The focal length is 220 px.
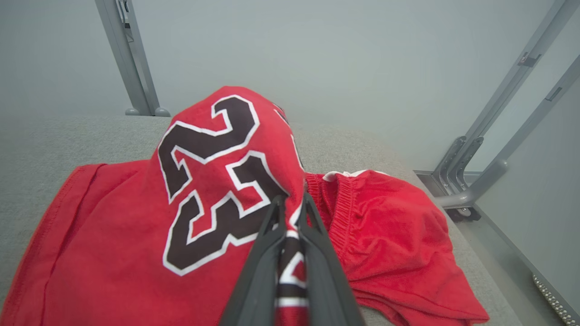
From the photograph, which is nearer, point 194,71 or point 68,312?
point 68,312

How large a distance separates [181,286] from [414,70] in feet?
2.37

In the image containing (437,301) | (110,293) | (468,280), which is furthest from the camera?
(468,280)

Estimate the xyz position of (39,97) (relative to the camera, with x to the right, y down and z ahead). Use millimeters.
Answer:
(-673, -221, 573)

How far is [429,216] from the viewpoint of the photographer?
0.19 meters

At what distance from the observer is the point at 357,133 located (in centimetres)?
38.8

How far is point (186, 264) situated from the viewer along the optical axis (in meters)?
0.11

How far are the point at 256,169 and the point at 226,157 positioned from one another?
19mm

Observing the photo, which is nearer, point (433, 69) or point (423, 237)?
point (423, 237)

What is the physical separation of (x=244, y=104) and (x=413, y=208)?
164 mm

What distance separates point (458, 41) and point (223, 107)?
71.4 centimetres

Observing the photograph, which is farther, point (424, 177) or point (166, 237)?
point (424, 177)

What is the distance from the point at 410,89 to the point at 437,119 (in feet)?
0.52

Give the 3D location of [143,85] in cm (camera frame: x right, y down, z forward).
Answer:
(-39.2, -25.3, 59.8)

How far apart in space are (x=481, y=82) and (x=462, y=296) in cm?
73.4

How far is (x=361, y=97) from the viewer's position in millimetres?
647

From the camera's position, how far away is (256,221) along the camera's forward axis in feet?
0.32

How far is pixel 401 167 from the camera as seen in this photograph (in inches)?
12.84

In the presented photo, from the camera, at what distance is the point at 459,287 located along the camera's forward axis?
16.7 cm

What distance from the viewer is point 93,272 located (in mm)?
126

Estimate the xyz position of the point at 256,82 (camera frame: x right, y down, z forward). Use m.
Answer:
(-0.086, -0.263, 0.603)

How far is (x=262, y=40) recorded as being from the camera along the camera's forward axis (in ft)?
1.76

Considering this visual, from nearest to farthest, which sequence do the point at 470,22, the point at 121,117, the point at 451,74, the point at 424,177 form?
the point at 121,117 → the point at 470,22 → the point at 451,74 → the point at 424,177
